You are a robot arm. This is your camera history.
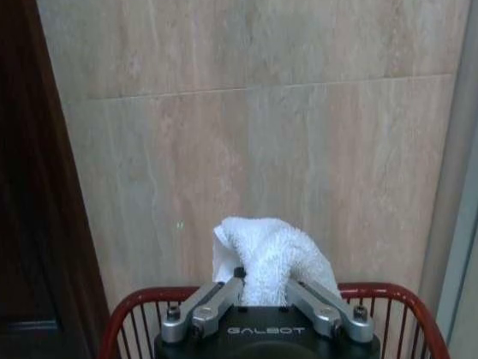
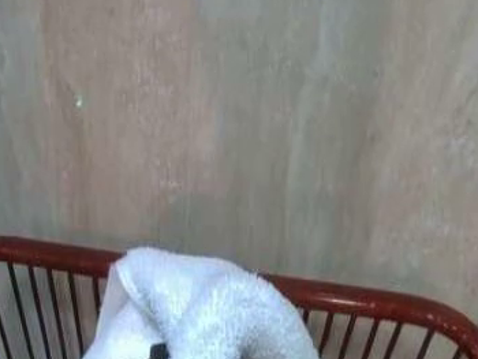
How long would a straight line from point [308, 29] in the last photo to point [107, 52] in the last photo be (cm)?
12.7 centimetres

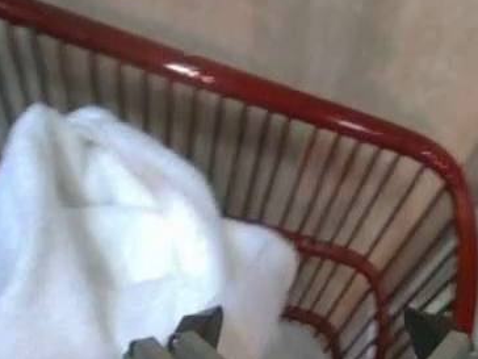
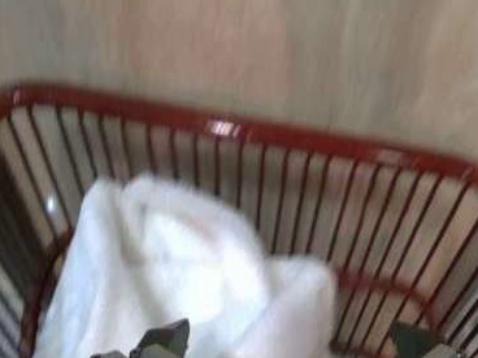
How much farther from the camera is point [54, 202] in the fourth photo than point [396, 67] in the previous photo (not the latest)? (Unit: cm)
11.8 centimetres

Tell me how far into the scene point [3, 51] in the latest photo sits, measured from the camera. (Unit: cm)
35.9 centimetres

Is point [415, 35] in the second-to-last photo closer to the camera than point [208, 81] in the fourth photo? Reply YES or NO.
YES

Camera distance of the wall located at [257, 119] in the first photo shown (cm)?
34.8 centimetres

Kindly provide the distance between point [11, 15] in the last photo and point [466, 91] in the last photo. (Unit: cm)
34.7 centimetres

